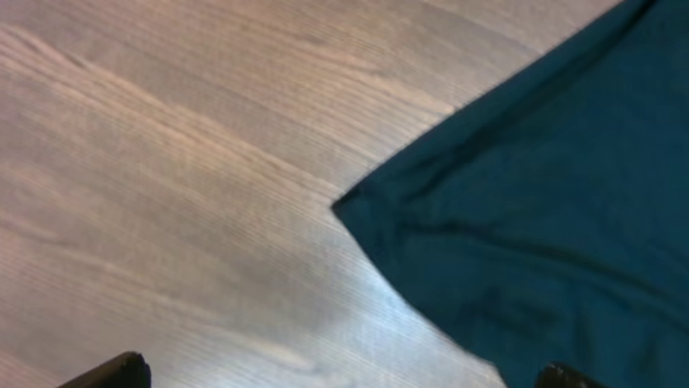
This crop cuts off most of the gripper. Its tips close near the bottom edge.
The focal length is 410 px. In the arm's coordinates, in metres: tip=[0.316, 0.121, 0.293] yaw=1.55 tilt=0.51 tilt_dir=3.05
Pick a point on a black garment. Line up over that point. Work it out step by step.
Black garment: at (551, 223)
Going straight down, the gripper lands at: (330, 281)
Error right in the picture ≈ 0.216 m
Error up in the picture ≈ 0.059 m
Picture right, in the arm's axes = (cos(yaw), sin(yaw)) = (cos(1.55), sin(1.55)) = (0.021, 1.000)
Picture up, in the arm's axes = (-sin(yaw), cos(yaw)) = (-1.000, 0.021)
Move = error right · picture right + error up · picture up = 0.216 · (0.021, 1.000) + 0.059 · (-1.000, 0.021) = (-0.054, 0.217) m
Target = tip + move = (0.316, 0.121) + (-0.054, 0.217) = (0.262, 0.338) m
Length of the move = √((-0.054)² + 0.217²) = 0.224 m
Already lined up (within 0.02 m)? 0.224 ≥ 0.02, so no
